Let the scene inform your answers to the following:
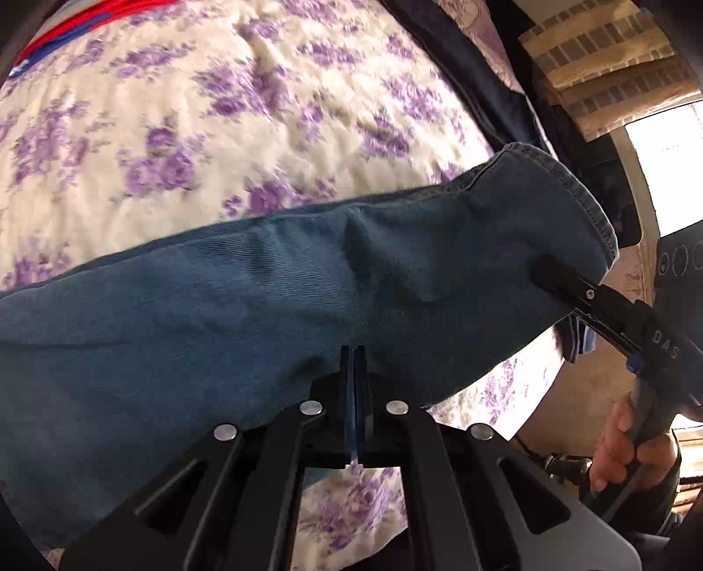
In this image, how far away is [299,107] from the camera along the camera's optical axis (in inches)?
5.69

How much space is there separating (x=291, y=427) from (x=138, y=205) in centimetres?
12.2

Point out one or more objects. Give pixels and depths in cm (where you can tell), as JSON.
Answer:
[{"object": "flowered bedspread", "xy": [132, 110]}, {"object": "jeans", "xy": [264, 286], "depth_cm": 11.8}]

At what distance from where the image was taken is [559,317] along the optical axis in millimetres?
122

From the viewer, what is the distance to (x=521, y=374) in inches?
8.82

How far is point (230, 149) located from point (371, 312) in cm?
11.8

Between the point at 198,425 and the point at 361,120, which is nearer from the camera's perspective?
the point at 198,425

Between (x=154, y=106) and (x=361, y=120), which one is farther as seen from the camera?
(x=361, y=120)

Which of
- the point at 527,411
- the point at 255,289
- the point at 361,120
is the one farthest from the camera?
the point at 527,411

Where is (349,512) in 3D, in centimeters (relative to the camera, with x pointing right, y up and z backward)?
(0.0, -13.9, -12.6)

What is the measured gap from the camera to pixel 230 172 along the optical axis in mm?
122

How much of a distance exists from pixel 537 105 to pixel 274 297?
0.661 metres

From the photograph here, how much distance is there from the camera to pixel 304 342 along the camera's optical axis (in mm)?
129

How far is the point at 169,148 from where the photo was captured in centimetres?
10.5

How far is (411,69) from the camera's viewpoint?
0.671ft

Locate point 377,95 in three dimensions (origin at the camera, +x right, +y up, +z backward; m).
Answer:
(0.023, 0.156, -0.177)

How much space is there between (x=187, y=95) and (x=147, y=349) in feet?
0.473

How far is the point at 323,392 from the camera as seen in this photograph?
0.088m
